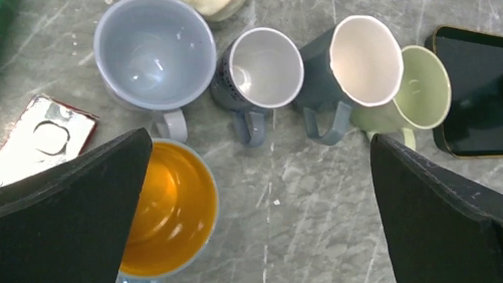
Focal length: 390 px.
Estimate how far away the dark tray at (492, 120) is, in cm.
60.5
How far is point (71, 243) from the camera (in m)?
0.10
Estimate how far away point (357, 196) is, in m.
0.45
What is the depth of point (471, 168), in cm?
54.7
